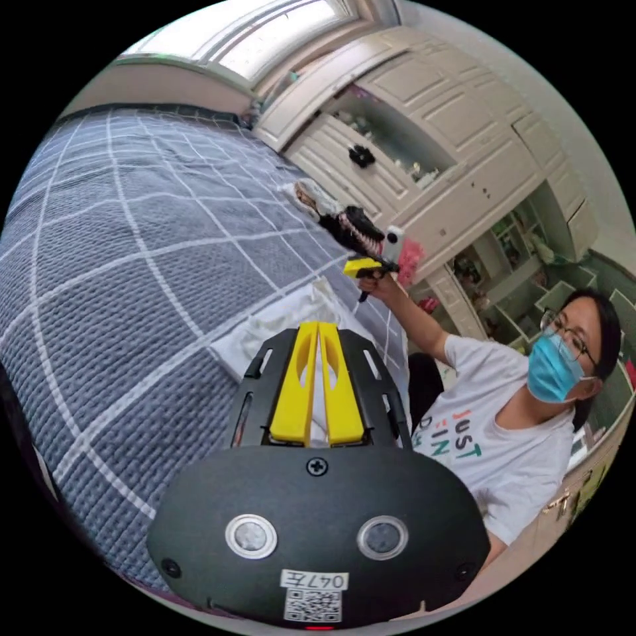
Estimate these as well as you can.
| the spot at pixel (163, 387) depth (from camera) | 6.1 inches |
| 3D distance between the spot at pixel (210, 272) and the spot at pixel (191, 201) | 9.8 inches |
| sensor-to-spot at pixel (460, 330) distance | 58.3 inches |
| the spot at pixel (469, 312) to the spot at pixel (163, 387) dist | 78.6 inches |
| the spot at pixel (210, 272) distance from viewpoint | 11.5 inches |
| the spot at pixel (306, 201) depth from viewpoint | 32.3 inches |
